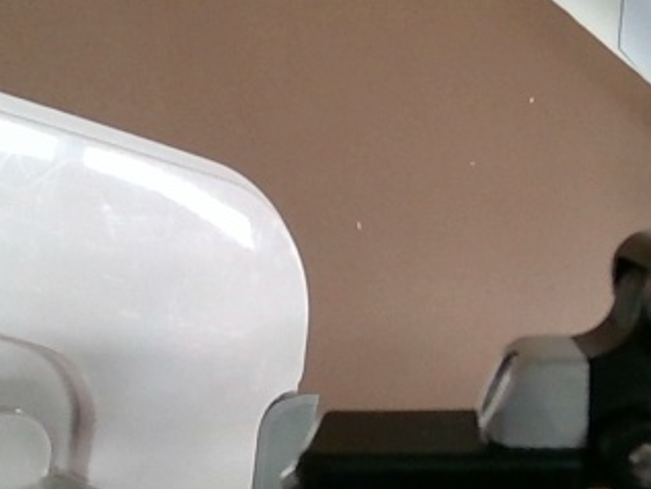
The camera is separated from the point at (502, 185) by 74 centimeters.
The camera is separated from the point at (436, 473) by 14 centimeters.
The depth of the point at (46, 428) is 25 centimeters.
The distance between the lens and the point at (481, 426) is 15 centimeters.
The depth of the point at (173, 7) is 47 centimeters.
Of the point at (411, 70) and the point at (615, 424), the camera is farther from the point at (411, 70).
